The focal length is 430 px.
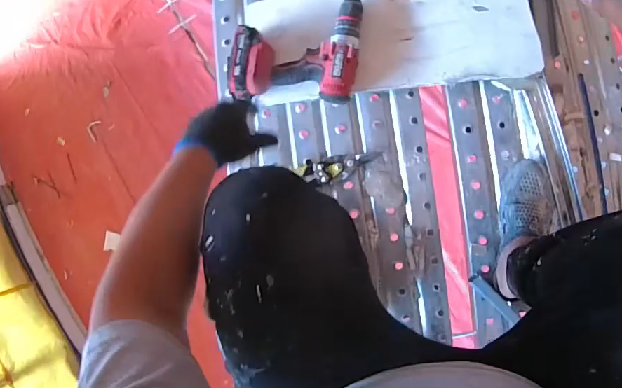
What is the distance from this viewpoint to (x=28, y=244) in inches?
124.11

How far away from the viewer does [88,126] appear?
3.170 meters

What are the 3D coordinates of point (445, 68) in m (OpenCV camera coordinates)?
(0.228, -0.219, 0.698)

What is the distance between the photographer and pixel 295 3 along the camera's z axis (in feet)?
2.516

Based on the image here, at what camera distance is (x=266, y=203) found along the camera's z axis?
36.4 cm

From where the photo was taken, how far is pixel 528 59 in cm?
66.4

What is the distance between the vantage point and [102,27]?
302.3cm

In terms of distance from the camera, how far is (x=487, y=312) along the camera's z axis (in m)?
0.738

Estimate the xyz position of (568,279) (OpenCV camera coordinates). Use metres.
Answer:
(0.280, 0.096, 0.406)

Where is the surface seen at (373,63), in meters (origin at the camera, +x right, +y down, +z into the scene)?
(0.108, -0.234, 0.738)

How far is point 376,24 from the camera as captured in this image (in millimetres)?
728

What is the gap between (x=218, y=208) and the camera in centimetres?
37.8
